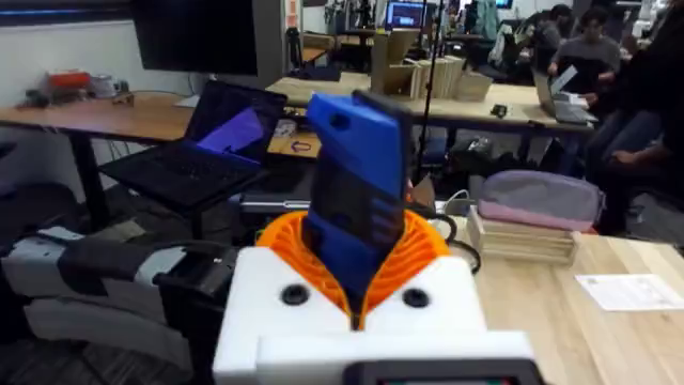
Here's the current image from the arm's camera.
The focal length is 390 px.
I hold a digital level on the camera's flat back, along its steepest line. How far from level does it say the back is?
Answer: approx. 63 degrees
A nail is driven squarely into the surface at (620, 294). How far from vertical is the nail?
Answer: approx. 1 degree
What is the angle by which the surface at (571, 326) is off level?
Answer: approx. 0 degrees
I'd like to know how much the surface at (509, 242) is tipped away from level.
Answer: approx. 90 degrees
